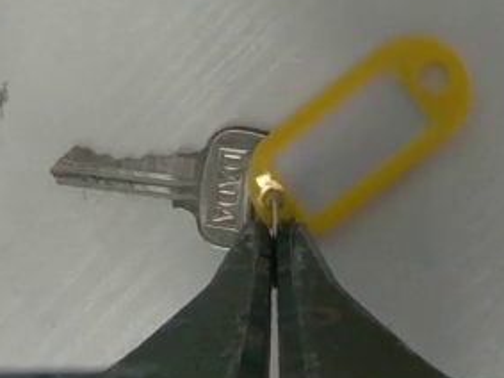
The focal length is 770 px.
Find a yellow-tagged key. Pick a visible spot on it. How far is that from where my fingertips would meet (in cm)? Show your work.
Where the fingertips would meet: at (276, 241), depth ≈ 14.9 cm
Yellow-tagged key: at (389, 111), depth ≈ 15.1 cm
Ahead = object depth − fingertip depth = 15.1 − 14.9 = 0.2 cm
Right of the fingertips ≈ 2.2 cm
Down from the fingertips ≈ -2.5 cm
Total distance = √(ahead² + right² + down²) = √(0.2² + 2.2² + (-2.5)²) = 3.3 cm
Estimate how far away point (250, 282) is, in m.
0.11
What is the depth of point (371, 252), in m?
0.15
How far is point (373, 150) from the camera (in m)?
0.15
